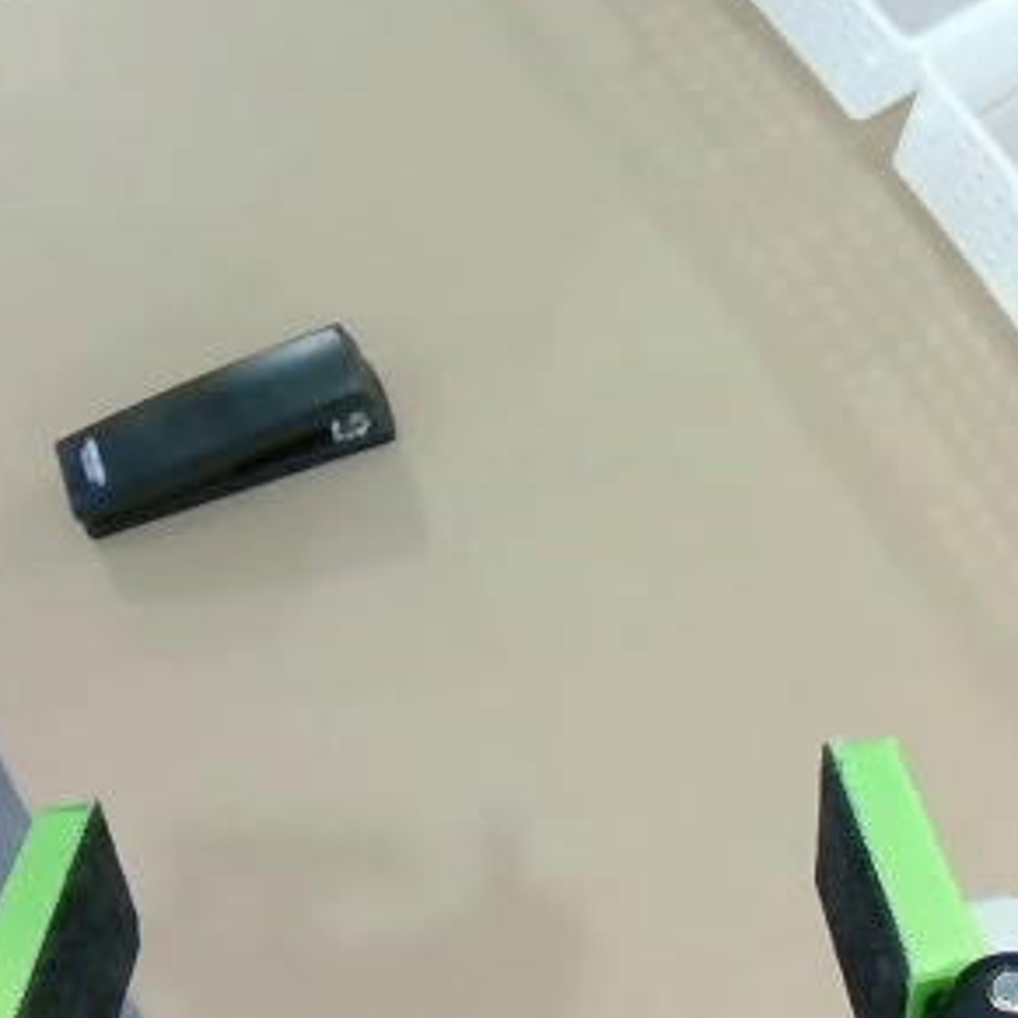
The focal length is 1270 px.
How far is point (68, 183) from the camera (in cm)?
51.2
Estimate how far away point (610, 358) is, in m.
0.48
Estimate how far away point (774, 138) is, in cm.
50.4
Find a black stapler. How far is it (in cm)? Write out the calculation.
Pixel: (302, 407)
Endpoints: (67, 481), (376, 378)
Apparent size = sqrt((376 - 67)^2 + (481 - 378)^2) = 326 px
Real size: about 11.4 cm
Distance from the camera = focal length * real size / apparent size = 1270 * 11.4 / 326 = 44.4 cm
